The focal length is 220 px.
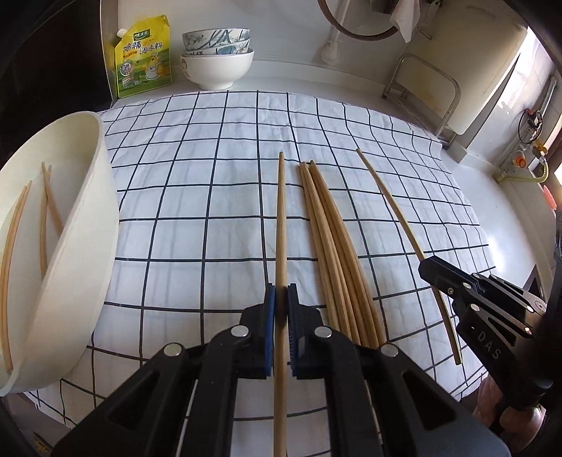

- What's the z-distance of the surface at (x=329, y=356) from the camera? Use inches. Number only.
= 2.6
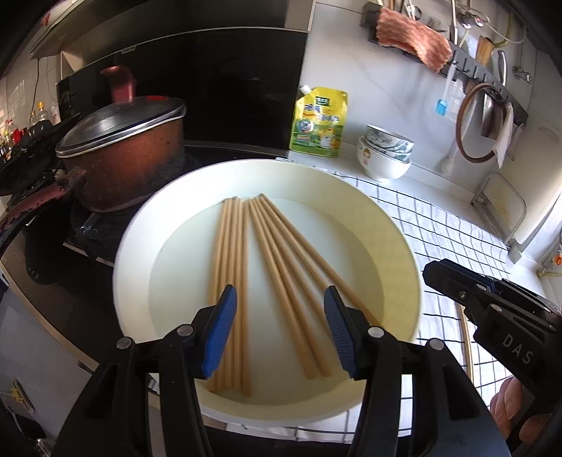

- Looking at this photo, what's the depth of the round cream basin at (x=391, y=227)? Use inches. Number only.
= 8.9
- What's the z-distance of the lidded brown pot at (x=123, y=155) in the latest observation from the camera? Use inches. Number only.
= 6.5
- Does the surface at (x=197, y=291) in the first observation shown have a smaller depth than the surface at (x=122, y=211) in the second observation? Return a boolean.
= True
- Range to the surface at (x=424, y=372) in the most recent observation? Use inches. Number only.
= 2.1
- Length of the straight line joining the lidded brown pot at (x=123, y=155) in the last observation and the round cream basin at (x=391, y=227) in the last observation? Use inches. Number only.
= 12.0
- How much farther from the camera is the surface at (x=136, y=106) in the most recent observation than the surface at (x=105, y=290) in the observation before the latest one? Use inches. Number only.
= 2.6
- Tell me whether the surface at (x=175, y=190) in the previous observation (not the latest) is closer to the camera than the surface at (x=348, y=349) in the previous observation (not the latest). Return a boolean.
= False
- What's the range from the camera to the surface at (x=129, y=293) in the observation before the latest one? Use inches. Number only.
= 5.1
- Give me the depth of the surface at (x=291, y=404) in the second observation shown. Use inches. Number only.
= 5.3
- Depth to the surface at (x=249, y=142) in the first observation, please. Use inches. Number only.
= 9.3
